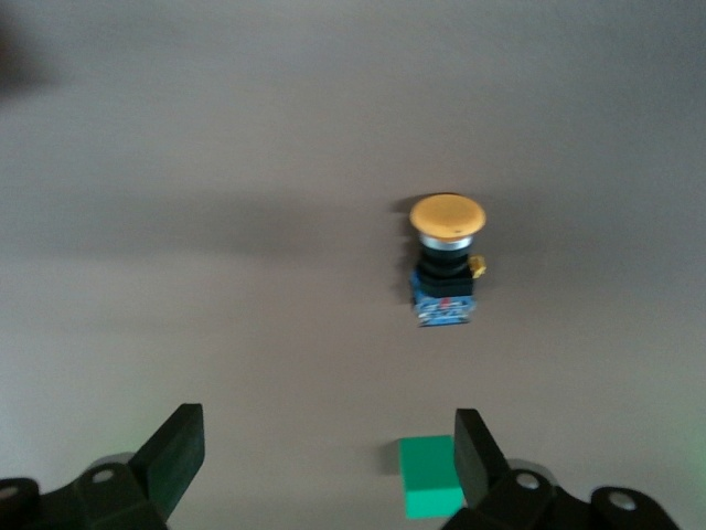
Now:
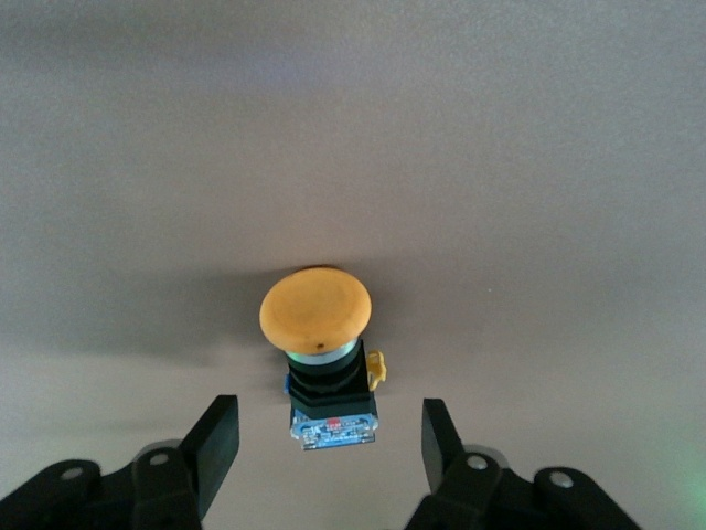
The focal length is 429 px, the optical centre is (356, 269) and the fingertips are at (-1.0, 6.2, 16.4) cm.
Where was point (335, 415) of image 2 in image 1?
[447, 295]
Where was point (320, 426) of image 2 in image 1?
[436, 305]
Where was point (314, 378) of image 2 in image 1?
[441, 262]
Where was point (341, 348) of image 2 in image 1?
[463, 240]
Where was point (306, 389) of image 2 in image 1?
[432, 272]
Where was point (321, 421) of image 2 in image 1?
[437, 300]
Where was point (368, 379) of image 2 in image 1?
[472, 271]
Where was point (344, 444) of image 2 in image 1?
[447, 323]
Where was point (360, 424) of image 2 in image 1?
[462, 305]
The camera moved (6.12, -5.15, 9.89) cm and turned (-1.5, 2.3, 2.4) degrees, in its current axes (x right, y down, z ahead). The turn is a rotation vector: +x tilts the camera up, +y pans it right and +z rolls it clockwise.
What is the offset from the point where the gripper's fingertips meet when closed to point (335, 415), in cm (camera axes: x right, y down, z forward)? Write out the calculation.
In image 1: (447, 295)
Lens distortion: small
Without the rotation = (447, 295) rotated by (1.5, -2.3, -2.4) degrees = (430, 280)
Shift in y = 280 - 415 = -135 px
Pixels from centre = 280 - 269 = 11 px
Depth = (focal length * move down - pixels from centre * move ahead) / shift = (429 * (-5.15) - 11 * 9.89) / (-135) = (-2209.35 - 108.79) / (-135) = -2318.14 / (-135) = 17.2 cm
Right of the camera = (x - centre x) * depth / focal length = (335 - 356) * 17.2 / 429 = -0.8 cm
Down from the camera = (y - centre y) * depth / focal length = (415 - 269) * 17.2 / 429 = 5.9 cm
From the fingertips = (right, down, depth) - fingertips = (-0.8, 5.9, 17.2) - (-1.0, 6.2, 16.4) = (0.2, -0.3, 0.8) cm
If I closed now, would that point be between the fingertips? maybe
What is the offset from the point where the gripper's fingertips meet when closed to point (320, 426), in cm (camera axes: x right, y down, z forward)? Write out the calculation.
In image 1: (436, 305)
Lens distortion: small
Without the rotation = (436, 305) rotated by (1.5, -2.3, -2.4) degrees = (419, 291)
Shift in y = 291 - 426 = -135 px
Pixels from centre = 291 - 269 = 22 px
Depth = (focal length * move down - pixels from centre * move ahead) / shift = (429 * (-5.15) - 22 * 9.89) / (-135) = (-2209.35 - 217.58) / (-135) = -2426.93 / (-135) = 18.0 cm
Right of the camera = (x - centre x) * depth / focal length = (320 - 356) * 18.0 / 429 = -1.5 cm
Down from the camera = (y - centre y) * depth / focal length = (426 - 269) * 18.0 / 429 = 6.6 cm
From the fingertips = (right, down, depth) - fingertips = (-1.5, 6.6, 18.0) - (-1.0, 6.2, 16.4) = (-0.5, 0.4, 1.6) cm
If I closed now, would that point be between the fingertips? no
